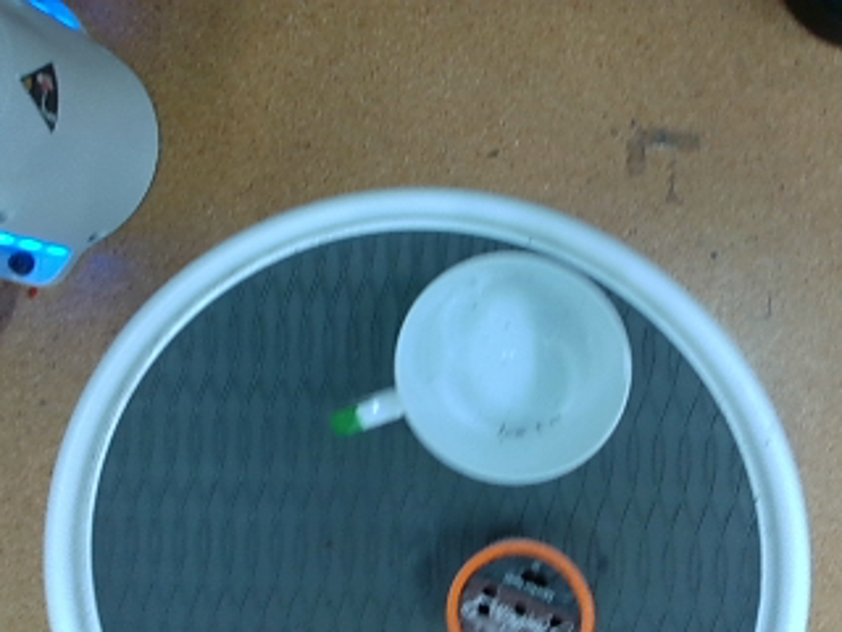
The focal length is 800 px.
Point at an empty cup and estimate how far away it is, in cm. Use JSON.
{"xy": [514, 369], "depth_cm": 31.7}
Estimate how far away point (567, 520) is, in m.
0.33
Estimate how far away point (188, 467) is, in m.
0.34
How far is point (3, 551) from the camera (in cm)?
51.9
